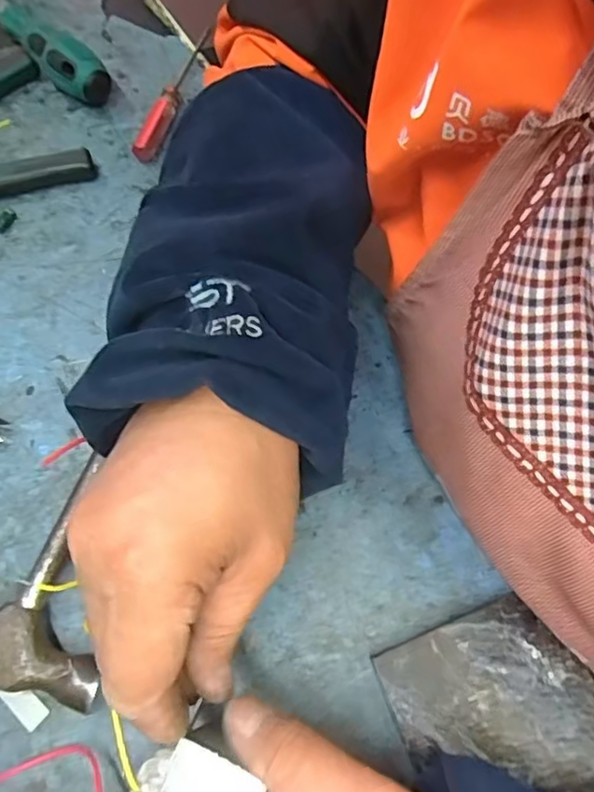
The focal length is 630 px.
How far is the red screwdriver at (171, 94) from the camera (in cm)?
41.8
